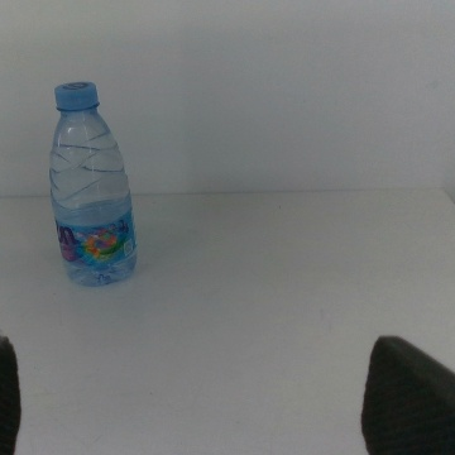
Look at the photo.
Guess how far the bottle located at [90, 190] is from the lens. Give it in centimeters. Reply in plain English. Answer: The bottle located at [90, 190] appears at a camera distance of 44.8 centimeters.
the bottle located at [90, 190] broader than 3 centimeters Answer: Yep
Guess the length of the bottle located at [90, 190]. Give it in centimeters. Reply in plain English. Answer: Judging from the image, the bottle located at [90, 190] is about 16.4 centimeters long.
